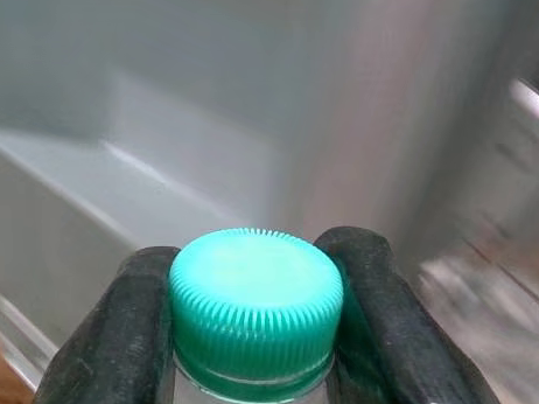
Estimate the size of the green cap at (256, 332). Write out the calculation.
Physical size ≈ 3.2 cm
Edge pixels: (256, 229), (256, 402)
Size in the image = 402 − 229 = 173 px
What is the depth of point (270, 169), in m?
0.289
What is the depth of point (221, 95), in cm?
29.5
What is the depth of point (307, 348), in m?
0.071
